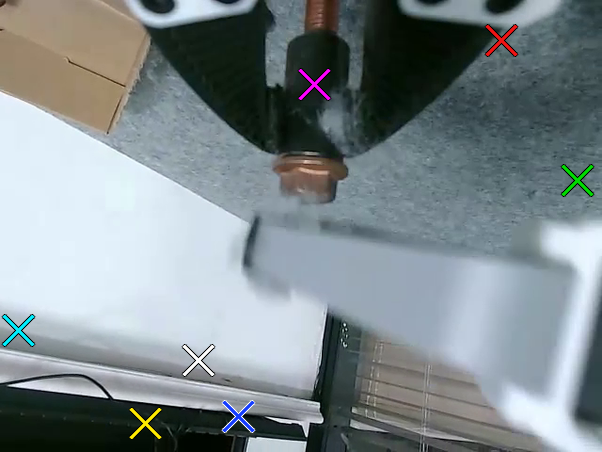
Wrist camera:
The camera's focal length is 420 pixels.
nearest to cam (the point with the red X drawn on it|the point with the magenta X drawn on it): The point with the magenta X drawn on it.
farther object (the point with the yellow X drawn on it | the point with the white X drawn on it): The point with the white X drawn on it.
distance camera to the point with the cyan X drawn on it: 42 cm.
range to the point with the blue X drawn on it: 57 cm.
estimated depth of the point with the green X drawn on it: 40 cm.
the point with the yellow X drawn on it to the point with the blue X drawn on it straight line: 14 cm.
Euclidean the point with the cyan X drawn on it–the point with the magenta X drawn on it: 43 cm.
